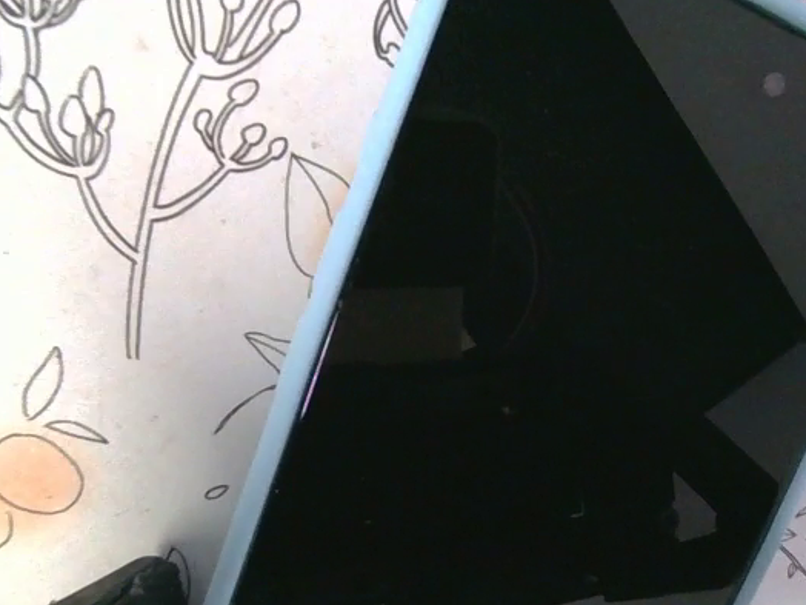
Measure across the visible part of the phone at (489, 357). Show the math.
Physical span ≈ 7.5 cm
Edges: (314, 292), (792, 471)
Span in the image = sqrt((792 - 314)^2 + (471 - 292)^2) = 510 px
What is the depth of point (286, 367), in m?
0.091
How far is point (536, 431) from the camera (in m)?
0.092
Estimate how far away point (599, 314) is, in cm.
9.0
